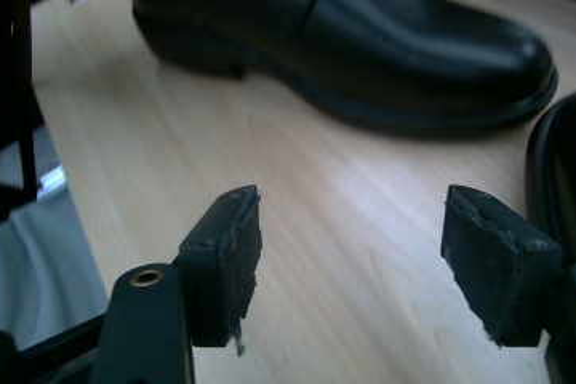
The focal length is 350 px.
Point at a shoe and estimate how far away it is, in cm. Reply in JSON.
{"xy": [410, 64], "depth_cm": 17.9}
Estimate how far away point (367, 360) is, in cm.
15.5
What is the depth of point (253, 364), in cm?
16.3
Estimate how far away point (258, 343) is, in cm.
16.7
